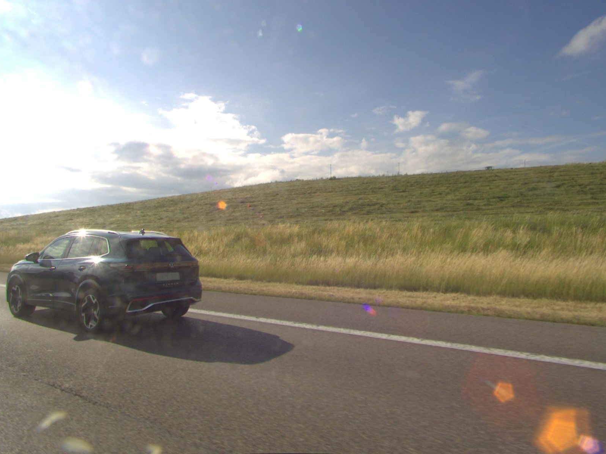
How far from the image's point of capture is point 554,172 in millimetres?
54108

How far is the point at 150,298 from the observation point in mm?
5466

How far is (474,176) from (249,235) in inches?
1879

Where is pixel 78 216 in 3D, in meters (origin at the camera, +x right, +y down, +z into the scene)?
(-47.22, -2.09, 76.63)

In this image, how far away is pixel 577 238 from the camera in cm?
1915

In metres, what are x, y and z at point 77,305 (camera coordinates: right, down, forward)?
(-3.74, 1.26, 6.00)

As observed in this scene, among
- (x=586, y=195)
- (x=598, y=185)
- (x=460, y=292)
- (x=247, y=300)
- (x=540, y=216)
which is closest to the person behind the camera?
(x=247, y=300)

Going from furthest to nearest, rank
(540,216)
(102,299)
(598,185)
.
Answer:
(598,185)
(540,216)
(102,299)

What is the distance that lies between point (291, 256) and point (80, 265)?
47.2 ft

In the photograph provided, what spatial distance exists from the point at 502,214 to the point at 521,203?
5.19 m

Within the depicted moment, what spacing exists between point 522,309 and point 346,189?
56.5 metres

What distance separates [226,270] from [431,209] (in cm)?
2524

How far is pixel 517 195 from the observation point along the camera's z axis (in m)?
37.4

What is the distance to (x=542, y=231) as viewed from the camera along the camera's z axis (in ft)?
62.3

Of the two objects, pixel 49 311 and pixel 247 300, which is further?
pixel 247 300

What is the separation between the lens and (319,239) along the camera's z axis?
77.2ft

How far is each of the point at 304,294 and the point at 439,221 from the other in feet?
73.3

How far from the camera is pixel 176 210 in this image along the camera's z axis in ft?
215

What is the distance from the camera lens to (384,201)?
148 ft

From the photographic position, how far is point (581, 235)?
19.0m

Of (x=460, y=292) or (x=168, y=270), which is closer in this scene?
(x=168, y=270)

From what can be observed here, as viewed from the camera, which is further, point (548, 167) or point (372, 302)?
point (548, 167)

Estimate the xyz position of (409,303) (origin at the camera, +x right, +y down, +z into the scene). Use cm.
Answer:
(250, 175, 886)
